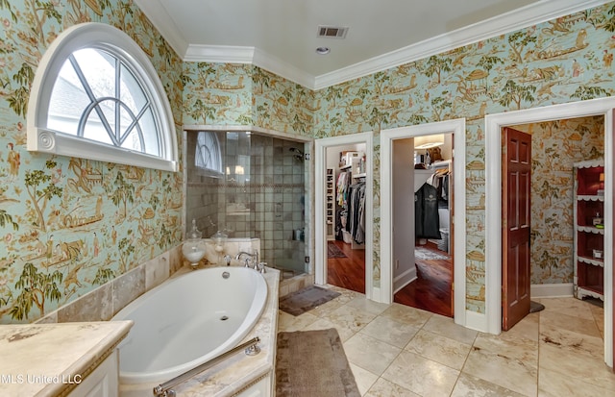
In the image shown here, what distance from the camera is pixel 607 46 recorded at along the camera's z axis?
183 cm

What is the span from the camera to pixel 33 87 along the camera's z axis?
1.13 m

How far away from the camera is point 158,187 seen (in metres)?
2.16

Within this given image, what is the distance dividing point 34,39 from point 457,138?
9.45 feet

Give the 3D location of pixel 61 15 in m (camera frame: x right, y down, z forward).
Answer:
(-1.19, -0.88, 1.26)

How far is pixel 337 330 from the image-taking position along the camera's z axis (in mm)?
2340

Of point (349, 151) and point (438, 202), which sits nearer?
point (438, 202)

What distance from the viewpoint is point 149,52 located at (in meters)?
2.04

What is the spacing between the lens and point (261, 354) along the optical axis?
1.23 metres

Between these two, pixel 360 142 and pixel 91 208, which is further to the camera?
pixel 360 142

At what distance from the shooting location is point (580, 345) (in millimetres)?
2086

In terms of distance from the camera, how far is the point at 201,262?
262 centimetres

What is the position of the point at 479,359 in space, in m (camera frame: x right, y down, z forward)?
(1.28, 1.19, 1.93)

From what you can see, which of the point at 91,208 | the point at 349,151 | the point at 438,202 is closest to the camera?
the point at 91,208

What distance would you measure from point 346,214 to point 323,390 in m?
4.50

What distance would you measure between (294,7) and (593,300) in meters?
4.27

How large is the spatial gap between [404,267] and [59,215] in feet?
11.4

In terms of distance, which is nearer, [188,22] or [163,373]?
[163,373]

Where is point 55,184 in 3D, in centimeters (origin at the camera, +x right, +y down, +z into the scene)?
(-121, -7, 125)

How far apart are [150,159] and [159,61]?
862mm

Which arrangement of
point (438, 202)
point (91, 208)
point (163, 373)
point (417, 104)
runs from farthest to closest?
1. point (438, 202)
2. point (417, 104)
3. point (91, 208)
4. point (163, 373)

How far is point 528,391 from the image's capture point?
5.32 ft

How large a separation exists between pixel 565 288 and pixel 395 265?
190 centimetres
